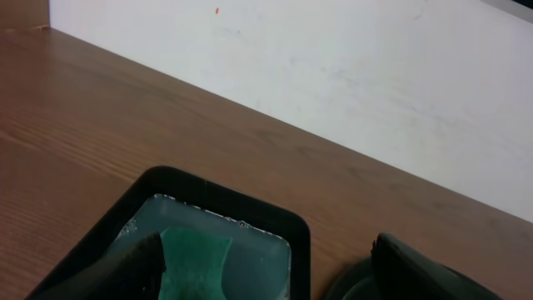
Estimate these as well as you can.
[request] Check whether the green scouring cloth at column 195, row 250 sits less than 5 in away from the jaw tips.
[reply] no
